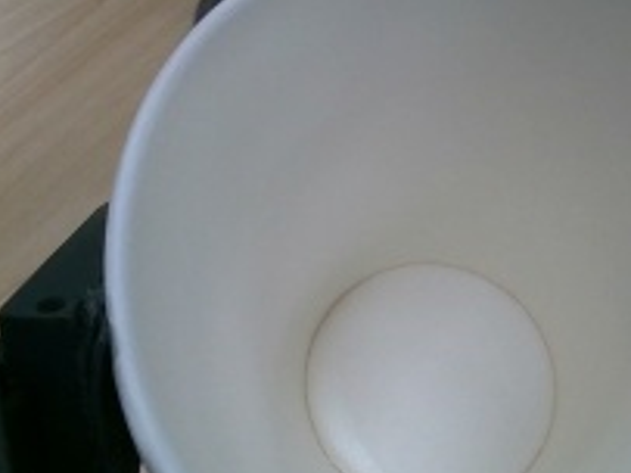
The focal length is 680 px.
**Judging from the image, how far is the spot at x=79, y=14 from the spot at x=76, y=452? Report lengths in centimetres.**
20.8 cm

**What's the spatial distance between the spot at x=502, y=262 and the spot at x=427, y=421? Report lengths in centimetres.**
3.2 cm

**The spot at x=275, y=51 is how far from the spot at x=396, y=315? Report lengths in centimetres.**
7.0 cm

